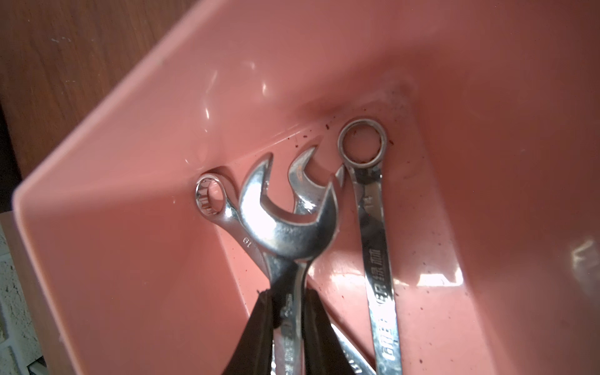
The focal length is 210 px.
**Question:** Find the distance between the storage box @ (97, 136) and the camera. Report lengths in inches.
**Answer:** 2.7

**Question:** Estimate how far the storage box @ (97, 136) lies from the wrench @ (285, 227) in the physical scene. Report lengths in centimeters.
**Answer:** 6.7

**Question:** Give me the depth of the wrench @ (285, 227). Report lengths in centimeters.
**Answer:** 7.0

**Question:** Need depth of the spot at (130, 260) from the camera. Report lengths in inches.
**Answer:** 3.8

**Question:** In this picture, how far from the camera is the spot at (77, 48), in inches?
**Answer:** 6.9

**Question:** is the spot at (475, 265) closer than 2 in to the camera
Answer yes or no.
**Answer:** No

